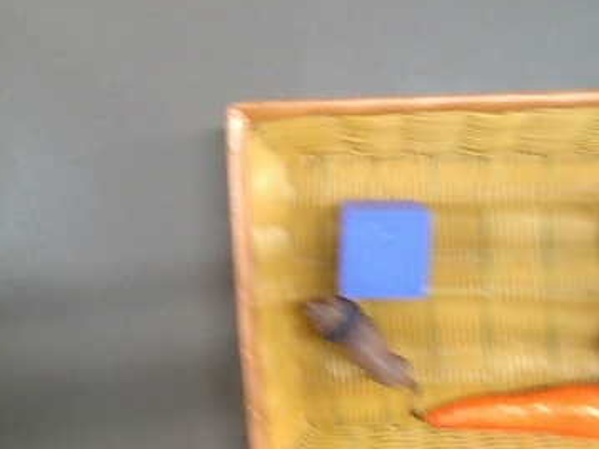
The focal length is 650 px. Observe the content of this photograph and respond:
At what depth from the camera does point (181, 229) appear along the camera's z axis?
1.662ft

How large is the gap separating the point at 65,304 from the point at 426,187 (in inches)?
11.69

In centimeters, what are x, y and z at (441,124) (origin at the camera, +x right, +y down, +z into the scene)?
(9.7, -6.8, 44.3)

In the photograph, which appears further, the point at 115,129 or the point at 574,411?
the point at 115,129

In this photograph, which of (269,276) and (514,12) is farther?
(514,12)

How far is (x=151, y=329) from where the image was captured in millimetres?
510

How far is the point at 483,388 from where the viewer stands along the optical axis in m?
0.492

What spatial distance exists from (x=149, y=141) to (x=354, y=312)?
21.0 cm

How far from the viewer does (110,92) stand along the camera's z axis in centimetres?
50.8

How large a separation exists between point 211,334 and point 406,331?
0.152 m

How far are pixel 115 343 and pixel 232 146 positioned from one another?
0.196m

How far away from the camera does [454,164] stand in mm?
485

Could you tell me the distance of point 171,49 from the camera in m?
0.505

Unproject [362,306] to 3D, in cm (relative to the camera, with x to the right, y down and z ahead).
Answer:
(4.9, 6.3, 49.4)

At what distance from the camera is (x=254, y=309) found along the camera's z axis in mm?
434

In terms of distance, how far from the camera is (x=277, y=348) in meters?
0.459

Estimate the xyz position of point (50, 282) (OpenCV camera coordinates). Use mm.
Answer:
(-198, 47, 514)

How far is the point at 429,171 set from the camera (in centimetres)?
48.6

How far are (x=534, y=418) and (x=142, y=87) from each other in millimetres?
389

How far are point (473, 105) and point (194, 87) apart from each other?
0.212 meters
